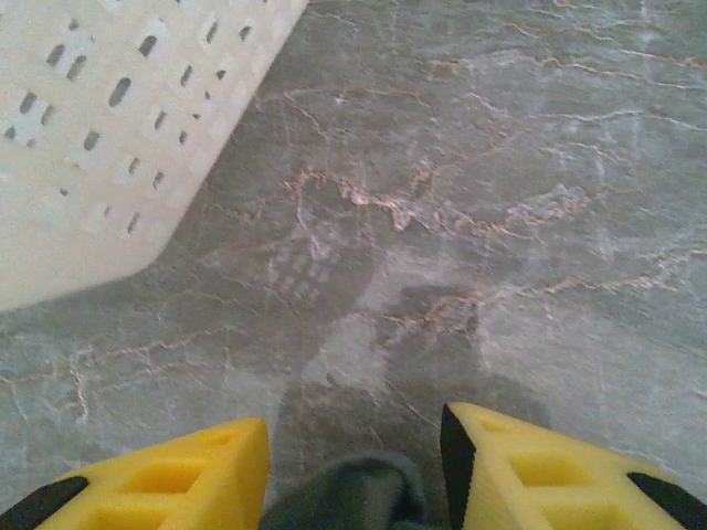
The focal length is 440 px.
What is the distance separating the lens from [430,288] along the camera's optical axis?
0.12 meters

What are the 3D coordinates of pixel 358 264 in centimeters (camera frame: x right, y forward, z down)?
(0.3, 12.3, 0.0)

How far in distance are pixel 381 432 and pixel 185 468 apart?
6.1cm

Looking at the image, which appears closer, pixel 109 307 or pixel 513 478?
pixel 513 478

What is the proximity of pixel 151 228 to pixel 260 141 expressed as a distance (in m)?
0.04

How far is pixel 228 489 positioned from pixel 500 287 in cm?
8.3

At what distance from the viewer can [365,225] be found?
12.4 centimetres

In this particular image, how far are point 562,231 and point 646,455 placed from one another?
5.9cm

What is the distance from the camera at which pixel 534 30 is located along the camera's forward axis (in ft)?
0.41

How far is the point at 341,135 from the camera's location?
129 mm

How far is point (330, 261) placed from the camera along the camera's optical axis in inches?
4.89

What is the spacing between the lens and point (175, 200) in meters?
0.12

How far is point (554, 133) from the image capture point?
119mm

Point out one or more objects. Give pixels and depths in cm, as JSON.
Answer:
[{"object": "shirt", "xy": [354, 497], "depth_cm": 10.5}]

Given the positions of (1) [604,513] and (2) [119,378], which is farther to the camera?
(2) [119,378]

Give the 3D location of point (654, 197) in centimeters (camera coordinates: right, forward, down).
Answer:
(8.0, 11.2, -1.8)

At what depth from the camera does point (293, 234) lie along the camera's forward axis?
12.7 cm

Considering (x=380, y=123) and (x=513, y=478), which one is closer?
(x=513, y=478)
